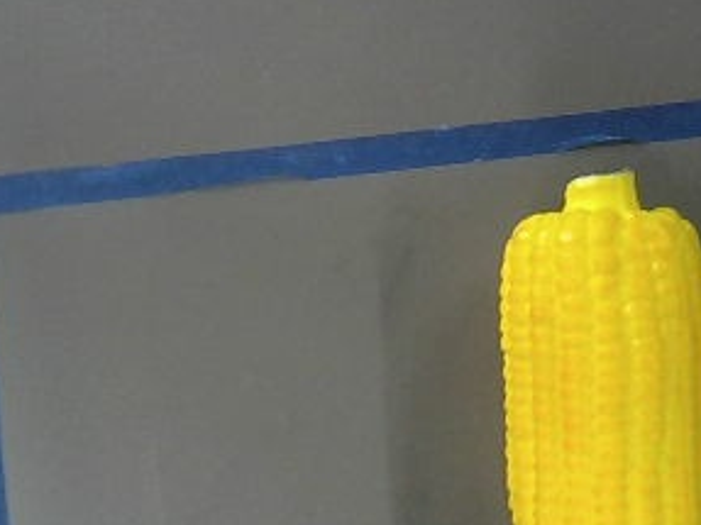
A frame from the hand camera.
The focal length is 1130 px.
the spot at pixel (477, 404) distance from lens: 29.5 cm
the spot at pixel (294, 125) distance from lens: 30.0 cm
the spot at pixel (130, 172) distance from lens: 29.9 cm
